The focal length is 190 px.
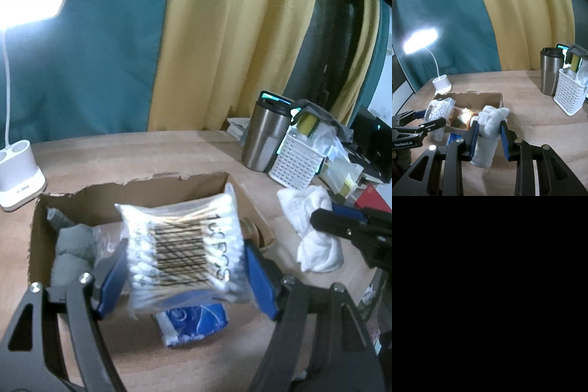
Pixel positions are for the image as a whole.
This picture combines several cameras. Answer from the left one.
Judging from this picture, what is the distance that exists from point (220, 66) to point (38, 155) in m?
0.505

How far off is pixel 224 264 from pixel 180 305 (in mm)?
34

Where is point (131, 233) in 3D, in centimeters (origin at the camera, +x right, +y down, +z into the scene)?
(-3.7, 2.1, 10.0)

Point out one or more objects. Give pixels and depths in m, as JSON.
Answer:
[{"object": "cardboard box", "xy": [132, 193], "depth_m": 0.220}]

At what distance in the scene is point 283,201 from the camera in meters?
0.172

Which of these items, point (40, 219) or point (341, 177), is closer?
point (40, 219)

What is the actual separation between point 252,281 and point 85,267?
0.501 ft

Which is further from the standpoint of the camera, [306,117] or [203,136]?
[203,136]

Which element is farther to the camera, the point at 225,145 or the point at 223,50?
the point at 225,145

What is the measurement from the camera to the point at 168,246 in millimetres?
98

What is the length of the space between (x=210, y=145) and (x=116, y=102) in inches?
10.37

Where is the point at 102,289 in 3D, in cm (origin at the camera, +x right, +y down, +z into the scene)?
(-4.0, 4.1, 6.6)

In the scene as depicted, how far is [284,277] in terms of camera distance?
75mm

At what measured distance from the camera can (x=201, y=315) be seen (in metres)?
0.162

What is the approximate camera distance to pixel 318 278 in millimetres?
236

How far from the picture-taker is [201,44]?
32.2cm

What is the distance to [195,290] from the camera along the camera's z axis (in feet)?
0.301

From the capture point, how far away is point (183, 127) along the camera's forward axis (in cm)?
51.2
